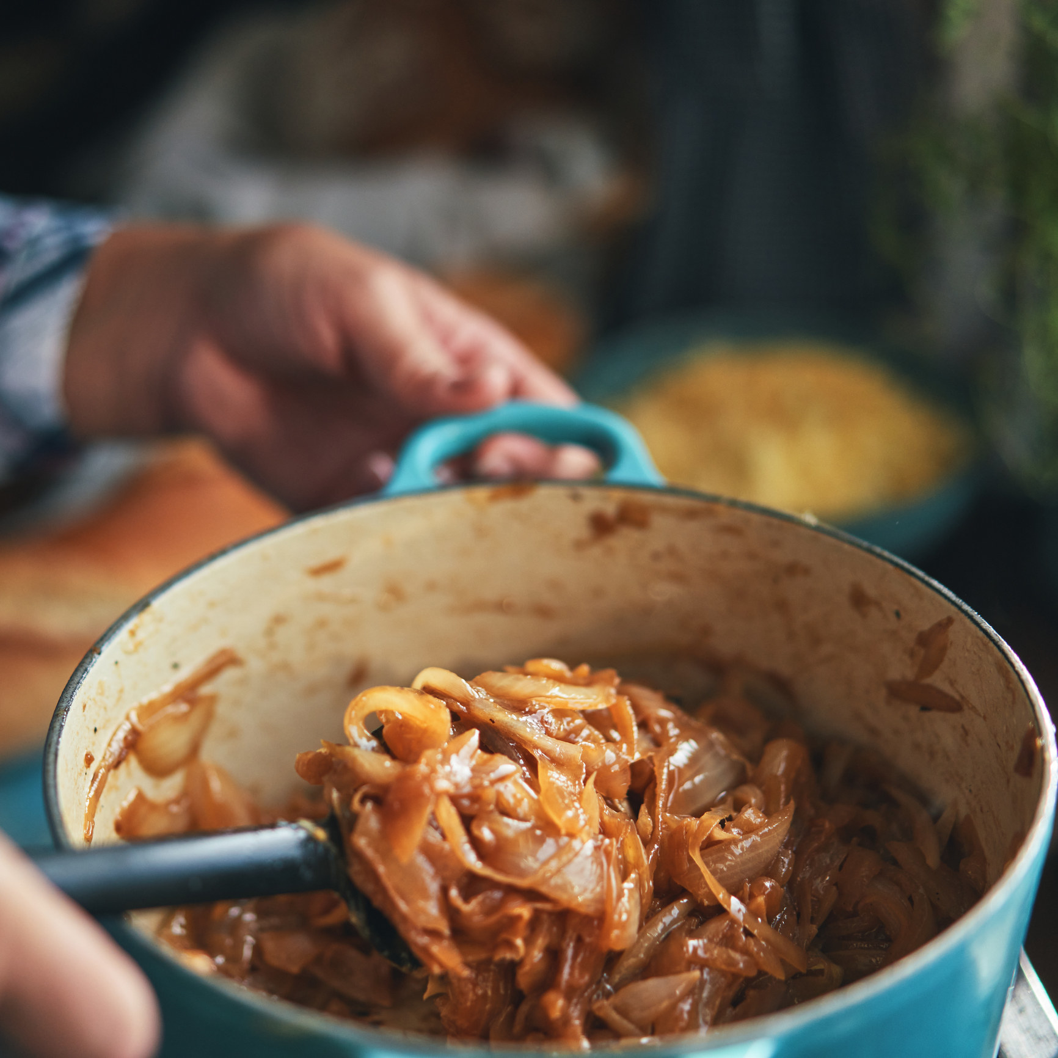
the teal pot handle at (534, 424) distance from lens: 49.1 centimetres
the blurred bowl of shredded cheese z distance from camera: 79.8 centimetres
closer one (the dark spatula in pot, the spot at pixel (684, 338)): the dark spatula in pot
